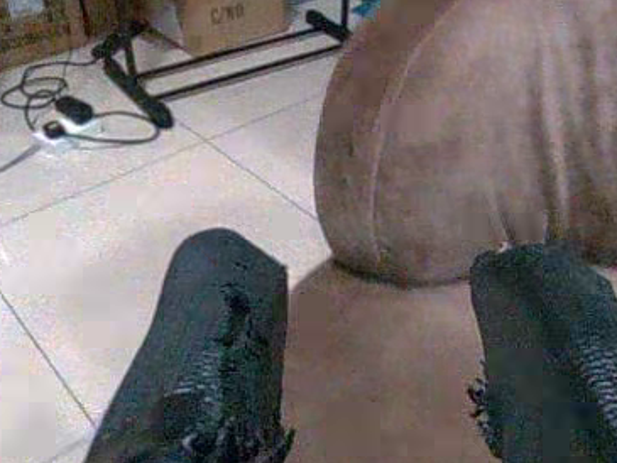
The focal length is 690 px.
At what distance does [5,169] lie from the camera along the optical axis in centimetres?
148.7

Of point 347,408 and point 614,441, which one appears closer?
point 614,441

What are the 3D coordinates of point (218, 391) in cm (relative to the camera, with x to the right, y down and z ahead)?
(-0.8, 1.5, 6.5)

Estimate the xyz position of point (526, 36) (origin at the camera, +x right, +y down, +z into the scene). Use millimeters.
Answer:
(193, -172, 594)

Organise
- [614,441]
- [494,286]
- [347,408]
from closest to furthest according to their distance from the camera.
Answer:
[614,441]
[494,286]
[347,408]

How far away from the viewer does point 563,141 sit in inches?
24.81

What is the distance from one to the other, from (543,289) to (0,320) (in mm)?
1210

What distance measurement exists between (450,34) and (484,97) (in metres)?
0.062

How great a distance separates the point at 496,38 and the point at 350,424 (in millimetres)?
349

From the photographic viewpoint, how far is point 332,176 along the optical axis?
0.633 m

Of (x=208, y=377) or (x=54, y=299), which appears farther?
(x=54, y=299)

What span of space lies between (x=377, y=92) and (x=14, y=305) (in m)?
0.851

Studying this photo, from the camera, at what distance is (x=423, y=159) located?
599 millimetres

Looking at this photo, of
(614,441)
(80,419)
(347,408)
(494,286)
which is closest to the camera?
(614,441)

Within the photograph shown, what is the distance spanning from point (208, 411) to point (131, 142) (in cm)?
156.5

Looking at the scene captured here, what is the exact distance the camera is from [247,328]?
74 millimetres

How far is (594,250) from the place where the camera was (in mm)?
691

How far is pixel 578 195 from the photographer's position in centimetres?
65.6

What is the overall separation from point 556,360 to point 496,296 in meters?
0.021

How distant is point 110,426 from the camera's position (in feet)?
0.210

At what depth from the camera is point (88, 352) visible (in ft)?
3.606

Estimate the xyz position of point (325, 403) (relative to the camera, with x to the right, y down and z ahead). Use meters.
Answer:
(0.014, 0.139, 0.562)

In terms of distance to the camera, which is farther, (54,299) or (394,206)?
(54,299)
